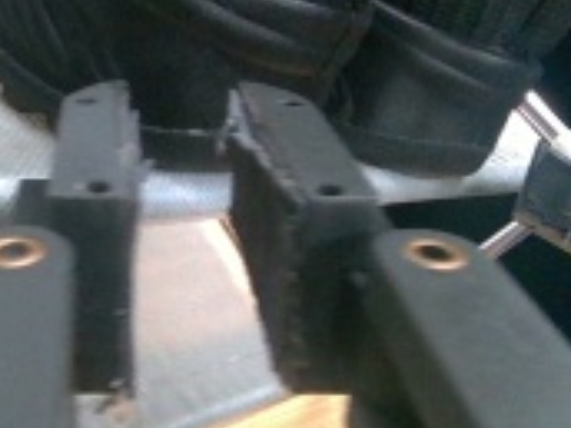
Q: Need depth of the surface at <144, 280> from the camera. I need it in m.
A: 0.404 m
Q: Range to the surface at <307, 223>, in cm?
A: 8.5 cm
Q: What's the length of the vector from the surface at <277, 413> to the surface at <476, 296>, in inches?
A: 14.0 in
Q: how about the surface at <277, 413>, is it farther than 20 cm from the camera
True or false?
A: True
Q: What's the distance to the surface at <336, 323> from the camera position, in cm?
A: 8.9 cm
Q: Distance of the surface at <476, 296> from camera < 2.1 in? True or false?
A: False
